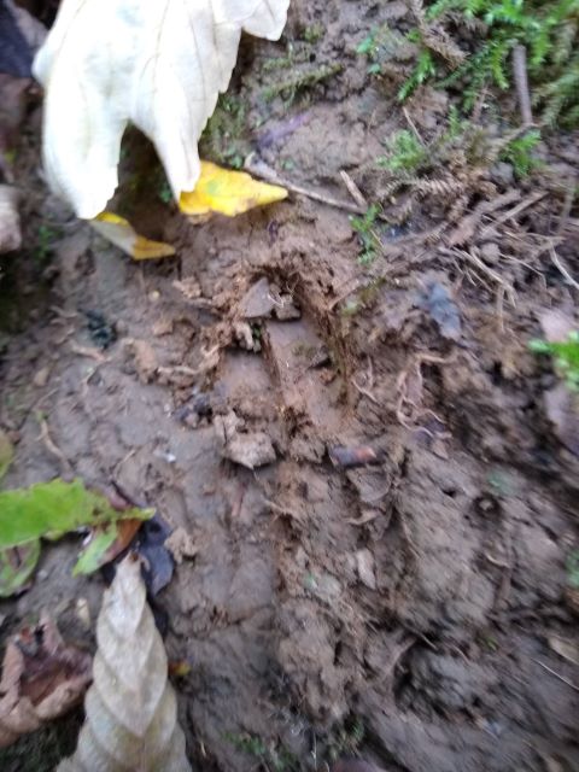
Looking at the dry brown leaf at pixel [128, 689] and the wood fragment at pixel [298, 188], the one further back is the wood fragment.
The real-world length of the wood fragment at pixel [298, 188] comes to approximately 2.0 inches.
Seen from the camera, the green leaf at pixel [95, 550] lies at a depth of 12.6 inches.
